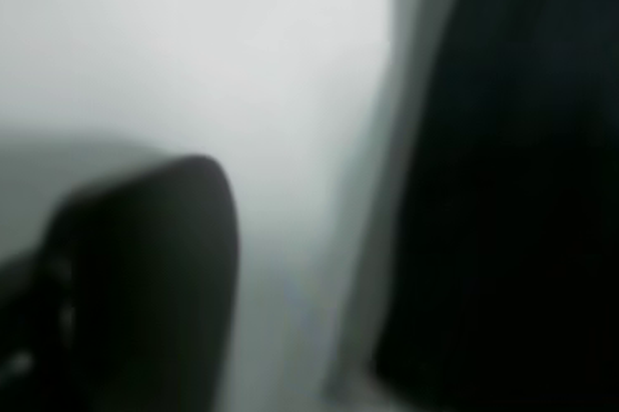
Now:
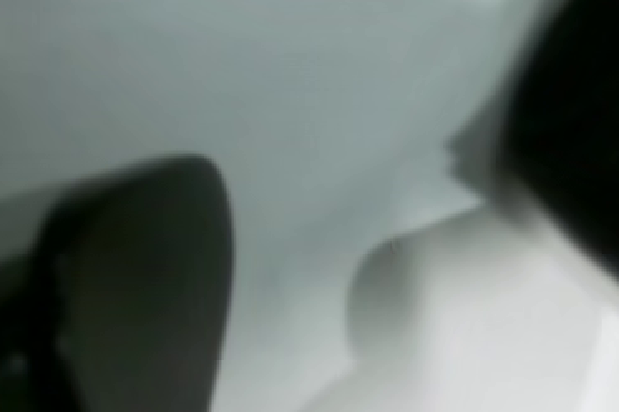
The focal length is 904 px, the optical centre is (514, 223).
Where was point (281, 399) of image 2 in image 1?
out of view
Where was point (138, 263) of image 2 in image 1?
on the gripper
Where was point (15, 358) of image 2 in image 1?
on the gripper
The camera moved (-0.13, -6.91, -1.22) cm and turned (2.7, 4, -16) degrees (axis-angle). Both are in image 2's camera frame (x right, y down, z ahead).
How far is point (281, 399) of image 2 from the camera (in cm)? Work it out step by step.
Same point in image 1: out of view, so can't triangulate
Estimated depth ≈ 14.2 cm
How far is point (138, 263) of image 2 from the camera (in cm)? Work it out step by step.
Same point in image 1: it moves with the camera, so can't triangulate
Estimated depth ≈ 8.7 cm
